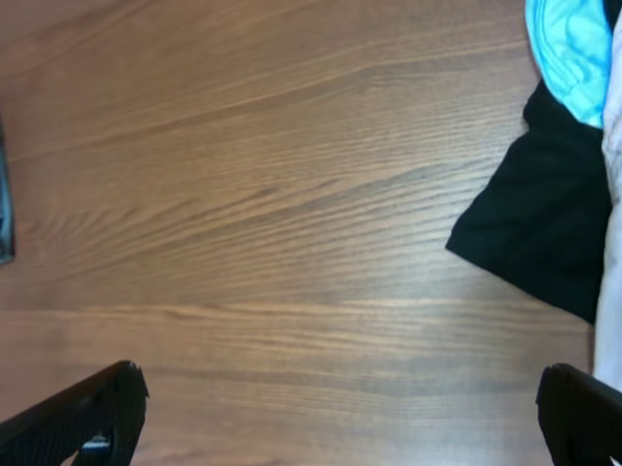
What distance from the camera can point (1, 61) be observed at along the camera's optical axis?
2.027 ft

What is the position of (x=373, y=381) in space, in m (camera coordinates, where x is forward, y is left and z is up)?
(0.396, -0.060, -0.141)

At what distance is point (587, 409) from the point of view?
0.241 ft

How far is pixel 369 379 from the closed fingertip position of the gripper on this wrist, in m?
0.32

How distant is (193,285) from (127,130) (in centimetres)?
20.7

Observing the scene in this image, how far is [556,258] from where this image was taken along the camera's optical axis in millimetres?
318

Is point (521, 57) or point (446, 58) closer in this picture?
point (521, 57)

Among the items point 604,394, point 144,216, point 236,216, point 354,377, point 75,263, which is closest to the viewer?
point 604,394

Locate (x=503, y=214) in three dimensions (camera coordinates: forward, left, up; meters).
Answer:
(0.335, -0.158, 0.016)

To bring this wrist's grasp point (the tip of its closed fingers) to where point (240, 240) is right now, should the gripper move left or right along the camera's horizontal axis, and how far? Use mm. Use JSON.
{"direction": "left", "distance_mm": 81}

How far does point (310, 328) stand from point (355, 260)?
0.275 feet

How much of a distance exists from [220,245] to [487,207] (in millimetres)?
277

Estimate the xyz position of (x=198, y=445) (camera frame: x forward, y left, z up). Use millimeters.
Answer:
(481, 125, -240)

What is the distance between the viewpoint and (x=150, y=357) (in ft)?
1.67

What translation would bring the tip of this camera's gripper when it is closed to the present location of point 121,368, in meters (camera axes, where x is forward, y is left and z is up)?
(-0.005, 0.046, 0.006)

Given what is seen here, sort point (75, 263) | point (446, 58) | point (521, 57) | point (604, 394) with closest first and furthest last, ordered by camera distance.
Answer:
point (604, 394) → point (521, 57) → point (446, 58) → point (75, 263)

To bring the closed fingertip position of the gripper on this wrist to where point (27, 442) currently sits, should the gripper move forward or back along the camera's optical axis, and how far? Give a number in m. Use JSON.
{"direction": "back", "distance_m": 0.030}

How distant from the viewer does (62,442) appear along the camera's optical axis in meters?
0.07

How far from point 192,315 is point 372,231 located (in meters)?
0.23

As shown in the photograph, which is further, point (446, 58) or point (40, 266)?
point (40, 266)

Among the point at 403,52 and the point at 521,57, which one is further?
the point at 403,52

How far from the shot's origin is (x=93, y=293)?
547mm

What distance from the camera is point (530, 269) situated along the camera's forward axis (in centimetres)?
32.7

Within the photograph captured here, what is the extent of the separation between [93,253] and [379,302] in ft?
1.22

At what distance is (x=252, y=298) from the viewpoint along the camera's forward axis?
45.0cm

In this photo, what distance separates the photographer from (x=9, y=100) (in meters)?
0.61

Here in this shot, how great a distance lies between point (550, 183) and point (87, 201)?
0.53 m
